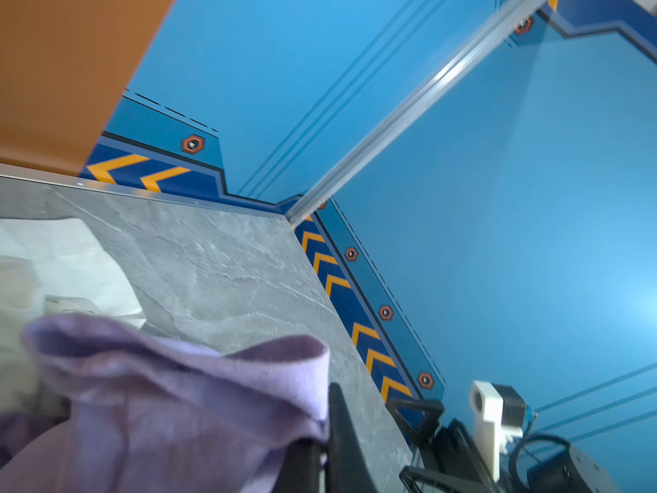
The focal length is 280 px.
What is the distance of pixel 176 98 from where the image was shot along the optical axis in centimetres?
43.0

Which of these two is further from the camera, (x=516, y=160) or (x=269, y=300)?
(x=516, y=160)

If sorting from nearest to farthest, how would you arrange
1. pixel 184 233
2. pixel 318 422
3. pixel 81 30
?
pixel 318 422 < pixel 81 30 < pixel 184 233

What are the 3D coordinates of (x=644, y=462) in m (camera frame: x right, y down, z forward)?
(0.652, 0.416, 0.587)

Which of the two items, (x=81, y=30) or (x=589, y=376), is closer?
(x=81, y=30)

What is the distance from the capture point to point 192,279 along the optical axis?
19.01 inches

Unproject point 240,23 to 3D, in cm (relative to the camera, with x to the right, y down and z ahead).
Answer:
(-12.6, -30.0, 39.0)

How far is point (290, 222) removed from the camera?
0.953 meters

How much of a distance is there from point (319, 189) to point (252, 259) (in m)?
0.364

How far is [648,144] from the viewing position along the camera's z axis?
0.586m

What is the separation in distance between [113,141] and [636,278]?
1.030 metres

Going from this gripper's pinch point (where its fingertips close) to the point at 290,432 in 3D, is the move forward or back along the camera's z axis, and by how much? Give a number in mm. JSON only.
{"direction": "back", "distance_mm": 20}

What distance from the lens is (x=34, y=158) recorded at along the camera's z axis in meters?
0.388

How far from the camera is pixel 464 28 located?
65.8 cm

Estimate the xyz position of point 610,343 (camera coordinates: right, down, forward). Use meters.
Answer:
(0.612, 0.196, 0.611)

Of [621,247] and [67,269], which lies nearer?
[67,269]

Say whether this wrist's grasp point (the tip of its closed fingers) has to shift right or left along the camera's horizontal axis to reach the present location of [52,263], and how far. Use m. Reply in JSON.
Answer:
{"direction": "left", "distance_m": 0.329}

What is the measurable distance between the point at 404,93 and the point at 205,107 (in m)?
0.524

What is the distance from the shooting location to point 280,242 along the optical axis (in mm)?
787

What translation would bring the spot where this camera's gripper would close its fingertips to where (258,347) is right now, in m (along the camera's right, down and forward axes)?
(-0.024, -0.015, 0.007)

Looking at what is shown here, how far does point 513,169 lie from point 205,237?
74.4cm

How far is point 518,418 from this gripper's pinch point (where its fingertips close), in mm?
325

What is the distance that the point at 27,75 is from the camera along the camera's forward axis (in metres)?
0.312

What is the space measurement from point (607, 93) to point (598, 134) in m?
0.084

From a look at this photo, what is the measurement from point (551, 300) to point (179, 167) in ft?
2.855

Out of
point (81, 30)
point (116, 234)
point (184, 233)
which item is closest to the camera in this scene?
point (81, 30)

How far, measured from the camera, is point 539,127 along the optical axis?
669 millimetres
